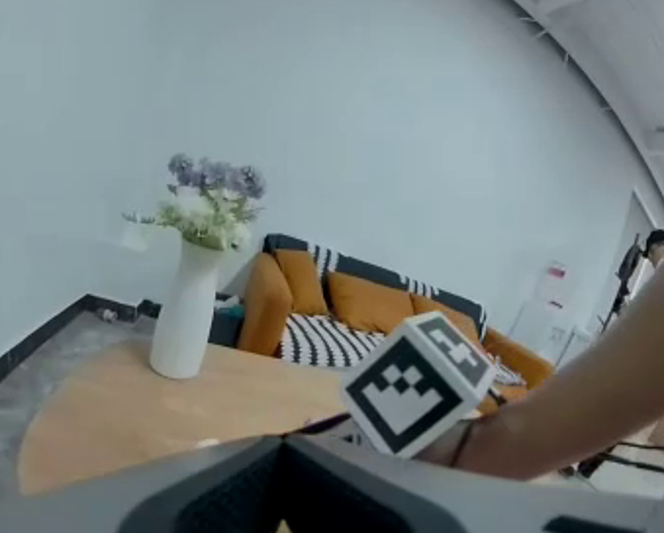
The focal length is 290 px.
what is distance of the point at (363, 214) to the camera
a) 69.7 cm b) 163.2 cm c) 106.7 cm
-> b) 163.2 cm
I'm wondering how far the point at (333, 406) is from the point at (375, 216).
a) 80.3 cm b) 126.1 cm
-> b) 126.1 cm
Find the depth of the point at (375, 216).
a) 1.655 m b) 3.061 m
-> a) 1.655 m
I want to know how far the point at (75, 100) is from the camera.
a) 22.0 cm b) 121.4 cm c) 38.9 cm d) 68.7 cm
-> d) 68.7 cm
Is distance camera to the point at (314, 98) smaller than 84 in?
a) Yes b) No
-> a) Yes
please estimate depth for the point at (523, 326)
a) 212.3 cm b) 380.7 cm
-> a) 212.3 cm
